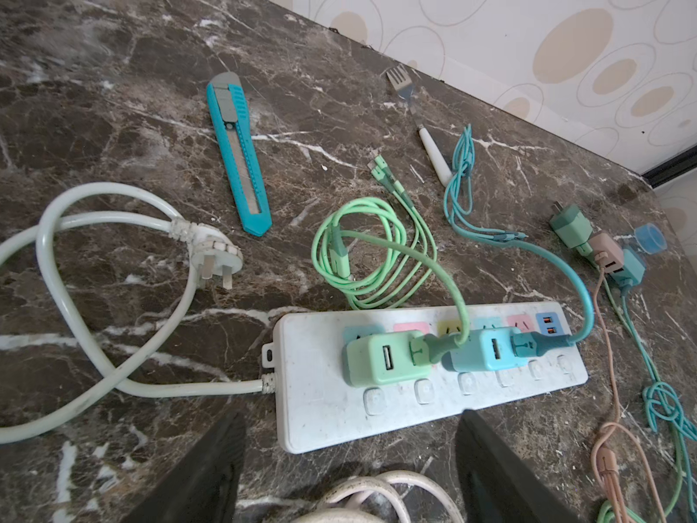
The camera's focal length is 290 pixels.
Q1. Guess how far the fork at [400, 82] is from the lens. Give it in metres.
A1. 0.385

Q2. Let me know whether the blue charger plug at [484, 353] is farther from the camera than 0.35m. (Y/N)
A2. N.

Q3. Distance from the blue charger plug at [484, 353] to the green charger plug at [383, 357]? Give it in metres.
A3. 0.078

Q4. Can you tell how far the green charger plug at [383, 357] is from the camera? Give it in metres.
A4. 0.164

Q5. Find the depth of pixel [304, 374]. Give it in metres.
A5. 0.187

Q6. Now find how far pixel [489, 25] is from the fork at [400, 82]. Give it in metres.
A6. 0.181

